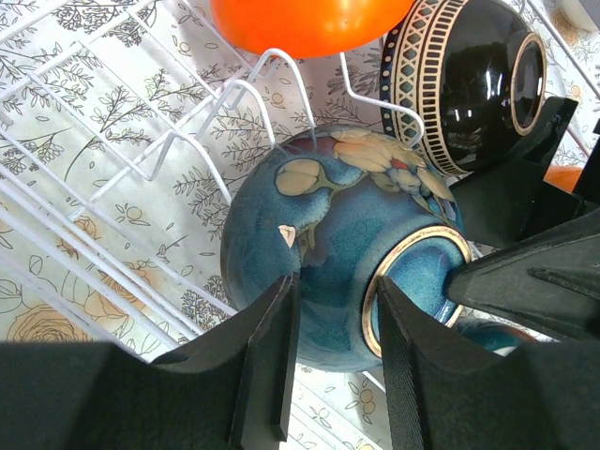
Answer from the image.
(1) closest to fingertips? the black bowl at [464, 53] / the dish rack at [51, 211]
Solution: black bowl
